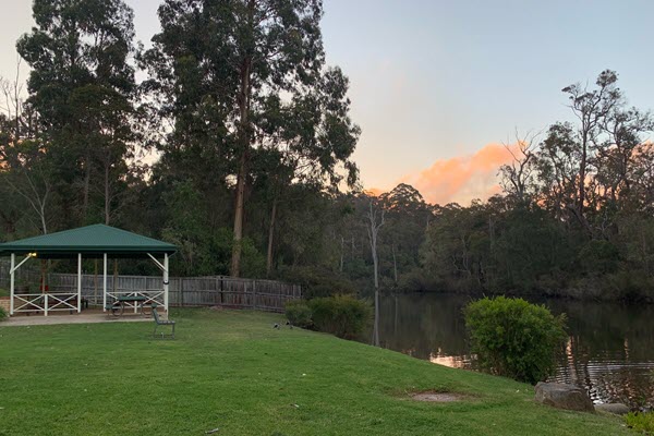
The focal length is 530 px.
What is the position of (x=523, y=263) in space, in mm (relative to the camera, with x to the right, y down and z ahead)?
(19296, 4436, 51844)

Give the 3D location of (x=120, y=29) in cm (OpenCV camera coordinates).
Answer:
(-1291, -1175, 3303)

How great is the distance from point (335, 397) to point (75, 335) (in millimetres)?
8826

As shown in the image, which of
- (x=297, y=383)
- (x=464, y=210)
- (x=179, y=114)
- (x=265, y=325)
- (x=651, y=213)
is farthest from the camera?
(x=464, y=210)

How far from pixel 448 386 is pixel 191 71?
23.5 metres

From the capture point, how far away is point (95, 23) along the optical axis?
3172 centimetres

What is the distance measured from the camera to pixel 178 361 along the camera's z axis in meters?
9.16

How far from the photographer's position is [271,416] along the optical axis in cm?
584

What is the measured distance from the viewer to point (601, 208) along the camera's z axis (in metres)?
51.8

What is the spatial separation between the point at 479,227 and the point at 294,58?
38536 millimetres

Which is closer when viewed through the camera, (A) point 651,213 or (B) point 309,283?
(B) point 309,283

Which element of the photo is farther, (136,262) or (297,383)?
(136,262)

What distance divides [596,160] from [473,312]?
148ft

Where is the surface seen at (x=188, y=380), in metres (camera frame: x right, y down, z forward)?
(-1.95, 2.29, 7.42)

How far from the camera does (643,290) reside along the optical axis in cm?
4038

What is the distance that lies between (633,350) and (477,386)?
1441cm

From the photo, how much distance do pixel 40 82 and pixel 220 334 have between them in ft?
80.6

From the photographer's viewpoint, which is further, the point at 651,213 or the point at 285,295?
the point at 651,213

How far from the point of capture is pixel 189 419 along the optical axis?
568 cm

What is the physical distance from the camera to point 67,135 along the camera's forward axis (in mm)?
29812

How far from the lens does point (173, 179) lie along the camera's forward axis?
30.0 m

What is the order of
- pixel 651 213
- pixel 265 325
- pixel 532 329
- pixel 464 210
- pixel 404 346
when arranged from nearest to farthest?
pixel 532 329
pixel 265 325
pixel 404 346
pixel 651 213
pixel 464 210

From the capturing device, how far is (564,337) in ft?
36.9
